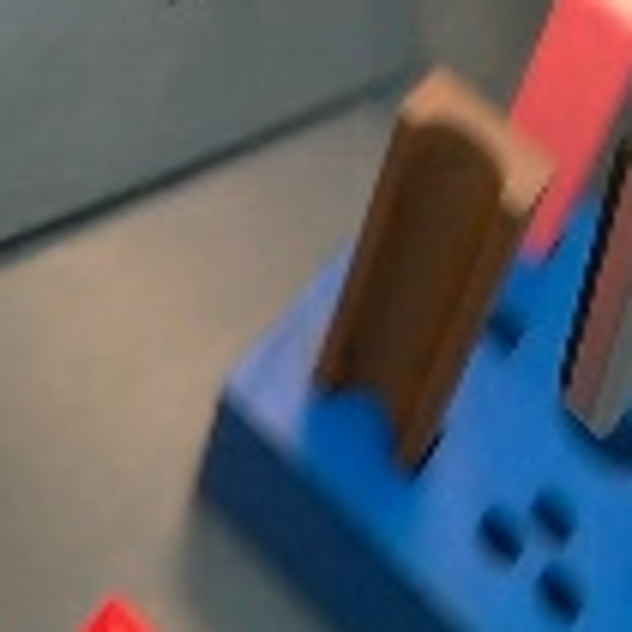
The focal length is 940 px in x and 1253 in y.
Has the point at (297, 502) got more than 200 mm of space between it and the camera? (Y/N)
Y
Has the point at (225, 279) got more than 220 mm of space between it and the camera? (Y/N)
Y
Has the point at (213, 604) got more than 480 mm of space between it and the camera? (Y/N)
N
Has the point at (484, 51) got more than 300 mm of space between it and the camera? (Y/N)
Y
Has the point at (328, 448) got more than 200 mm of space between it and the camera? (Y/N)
Y
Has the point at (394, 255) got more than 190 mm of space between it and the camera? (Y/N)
Y
